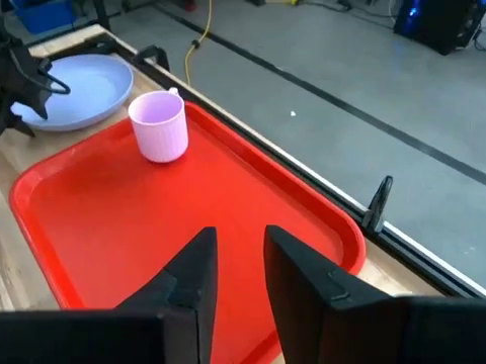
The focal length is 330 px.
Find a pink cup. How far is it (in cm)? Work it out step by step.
Pixel: (157, 112)
Endpoints: (153, 92), (165, 162)
Size in pixels = sqrt((165 - 153)^2 + (162 - 92)^2) = 71 px
Physical size: about 11.4 cm
Depth = focal length * physical size / size in pixels = 330 * 11.4 / 71 = 53.0 cm
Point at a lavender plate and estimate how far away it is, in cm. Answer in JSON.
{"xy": [96, 75], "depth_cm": 73.4}
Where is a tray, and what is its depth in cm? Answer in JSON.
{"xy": [112, 208], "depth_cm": 49.3}
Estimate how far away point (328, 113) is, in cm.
203.4
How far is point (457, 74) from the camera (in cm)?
222.8
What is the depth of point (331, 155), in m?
1.789
